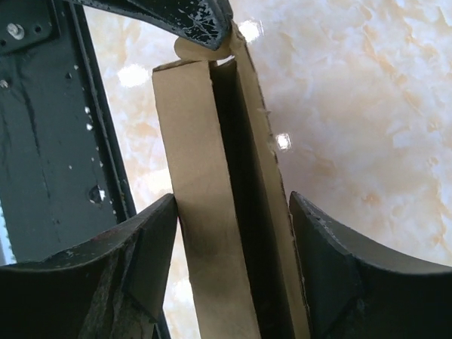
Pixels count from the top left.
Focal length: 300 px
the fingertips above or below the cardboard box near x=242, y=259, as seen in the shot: above
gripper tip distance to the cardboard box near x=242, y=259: 1.2 in
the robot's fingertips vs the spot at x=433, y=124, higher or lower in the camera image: lower
